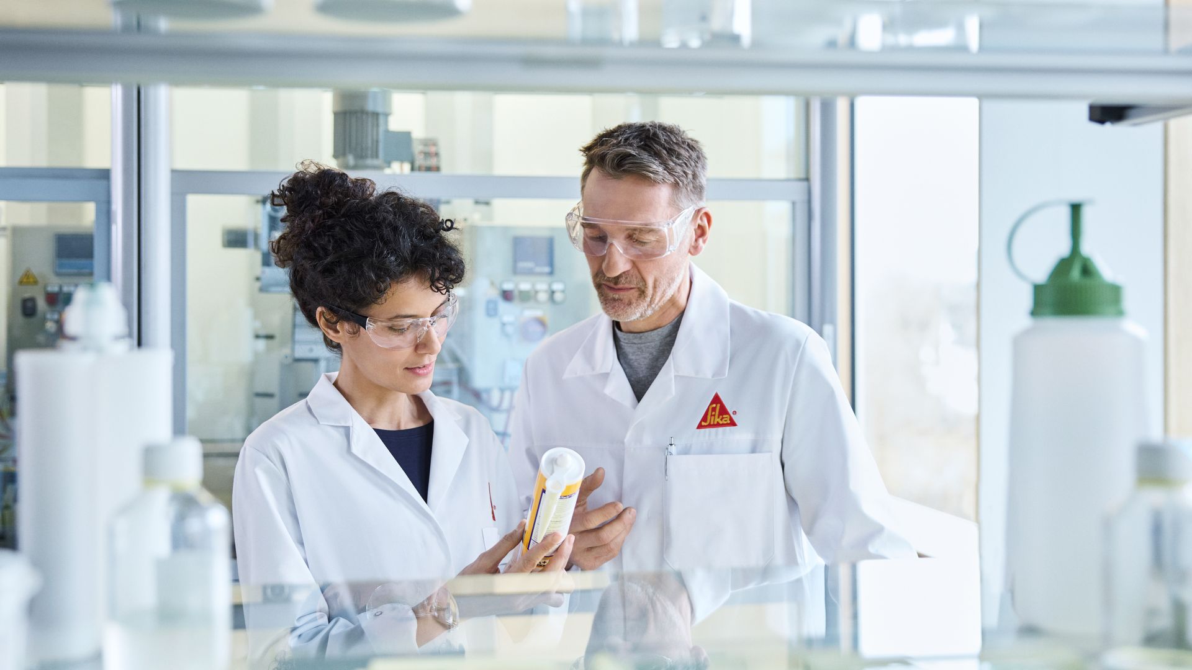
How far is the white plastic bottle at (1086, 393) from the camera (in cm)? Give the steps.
Edges: (1080, 202), (1078, 639)
True size ≈ 30.9 cm
Apparent size = sqrt((1080 - 1078)^2 + (639 - 202)^2) = 437 px
Focal length ≈ 960 px
Depth = focal length * true size / apparent size = 960 * 30.9 / 437 = 67.9 cm
